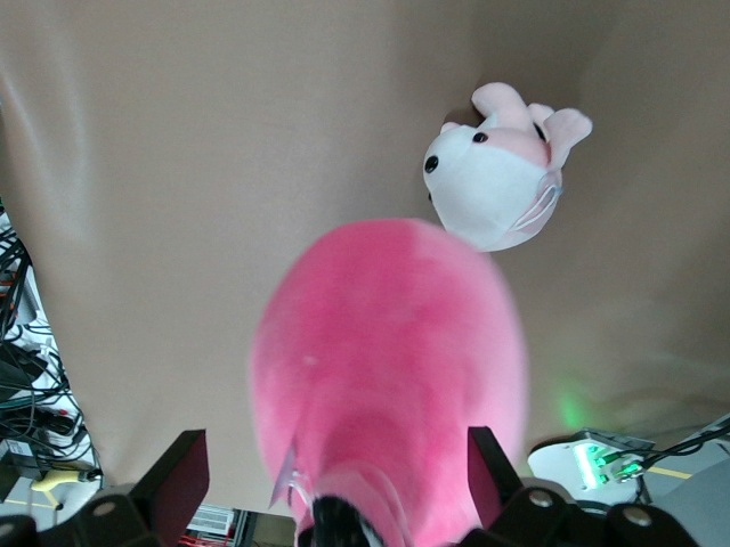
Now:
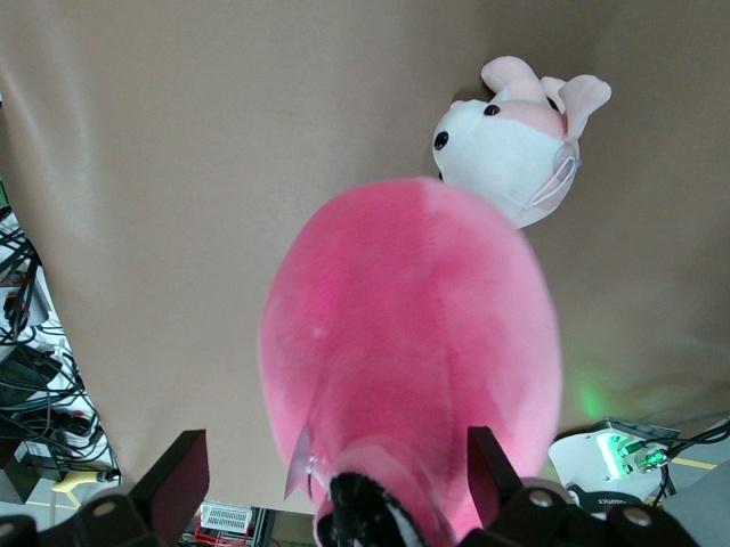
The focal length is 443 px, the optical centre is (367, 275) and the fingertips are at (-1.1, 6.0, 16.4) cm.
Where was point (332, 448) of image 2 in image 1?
[314, 467]
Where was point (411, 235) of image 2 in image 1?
[400, 279]
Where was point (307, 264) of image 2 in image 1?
[302, 295]
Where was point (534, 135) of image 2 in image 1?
[519, 163]
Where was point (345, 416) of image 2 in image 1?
[328, 439]
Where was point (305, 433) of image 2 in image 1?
[290, 450]
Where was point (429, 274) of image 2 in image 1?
[413, 316]
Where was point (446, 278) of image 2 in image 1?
[428, 322]
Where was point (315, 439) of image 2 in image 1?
[299, 456]
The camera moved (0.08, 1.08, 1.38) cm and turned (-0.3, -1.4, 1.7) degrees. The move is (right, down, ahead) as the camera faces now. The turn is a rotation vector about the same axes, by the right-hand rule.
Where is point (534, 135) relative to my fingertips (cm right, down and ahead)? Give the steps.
Match in image 1: (519, 163)
Lens distortion: small
With the camera's turn undone = (519, 163) rotated by (0.3, 1.4, -1.7) degrees = (528, 155)
Disparity in y = 155 - 135 = 20 px
Pixels from centre = 155 - 275 = -120 px
Depth = (focal length * move down - pixels from centre * move ahead) / disparity = (443 * 1.08 - (-120) * 1.38) / 20 = (478.44 - (-165.6)) / 20 = 644.04 / 20 = 32.2 cm
Right of the camera = (x - centre x) * depth / focal length = (534 - 367) * 32.2 / 443 = 12.1 cm
Down from the camera = (y - centre y) * depth / focal length = (135 - 275) * 32.2 / 443 = -10.2 cm
From the fingertips = (right, down, depth) - fingertips = (12.1, -10.2, 32.2) - (-1.1, 6.0, 16.4) = (13.2, -16.2, 15.8) cm
Would the fingertips close on that exact spot? no
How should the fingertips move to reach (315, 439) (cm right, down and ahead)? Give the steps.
Match in image 1: (299, 456)
Lens distortion: small
With the camera's turn undone = (299, 456) rotated by (0.3, 1.4, -1.7) degrees = (315, 454)
Disparity in y = 454 - 439 = 15 px
Pixels from centre = 454 - 275 = 179 px
Depth = (focal length * move down - pixels from centre * move ahead) / disparity = (443 * 1.08 - 179 * 1.38) / 15 = (478.44 - 247.02) / 15 = 231.42 / 15 = 15.4 cm
Right of the camera = (x - centre x) * depth / focal length = (315 - 367) * 15.4 / 443 = -1.8 cm
Down from the camera = (y - centre y) * depth / focal length = (439 - 275) * 15.4 / 443 = 5.7 cm
From the fingertips = (right, down, depth) - fingertips = (-1.8, 5.7, 15.4) - (-1.1, 6.0, 16.4) = (-0.7, -0.3, -1.0) cm
Would the fingertips close on that exact spot? yes
